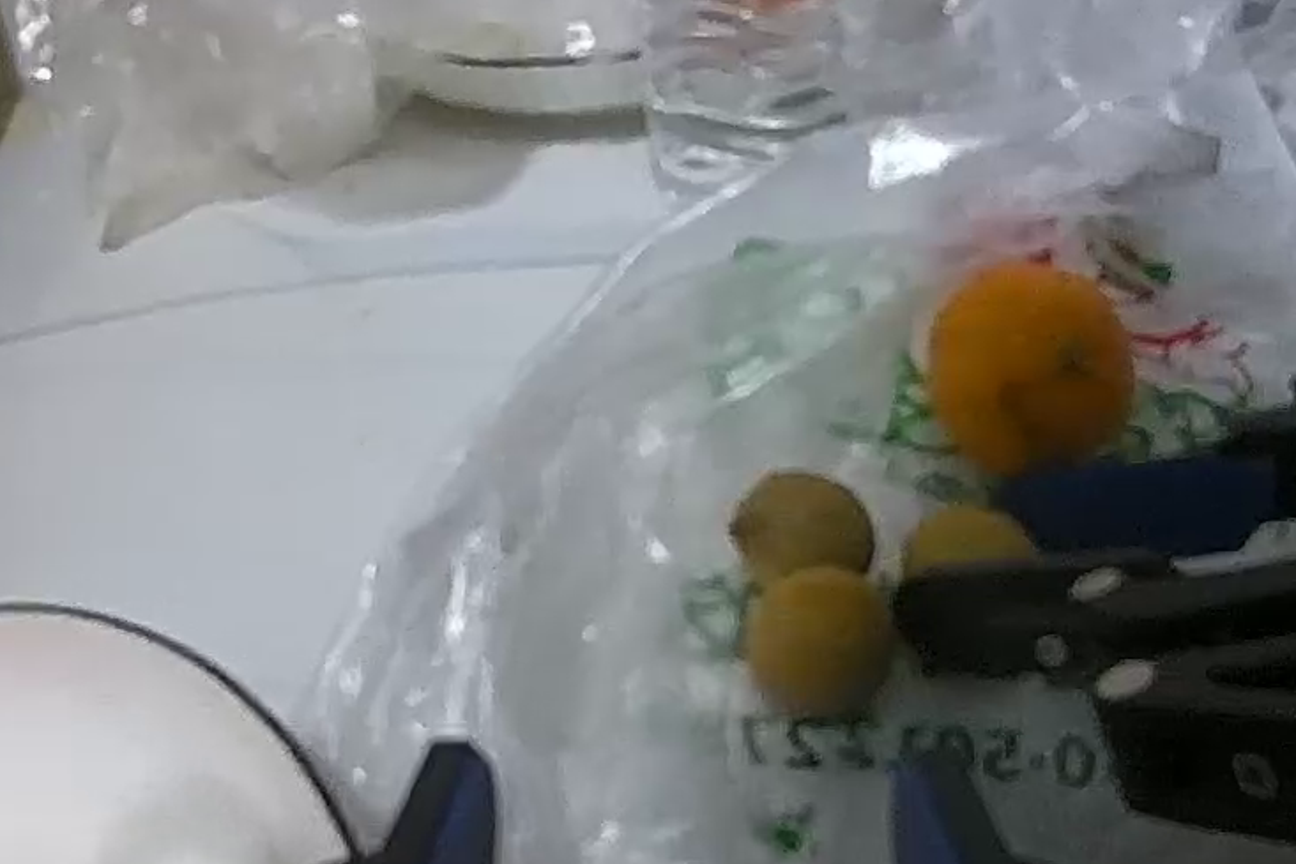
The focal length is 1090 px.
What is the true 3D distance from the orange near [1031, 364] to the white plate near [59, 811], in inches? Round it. 8 inches
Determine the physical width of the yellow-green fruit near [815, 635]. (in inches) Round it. 1 inch
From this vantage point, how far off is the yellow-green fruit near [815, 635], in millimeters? 174 millimeters
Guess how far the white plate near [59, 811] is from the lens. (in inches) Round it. 6 inches
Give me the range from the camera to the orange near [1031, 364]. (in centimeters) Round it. 20 centimeters
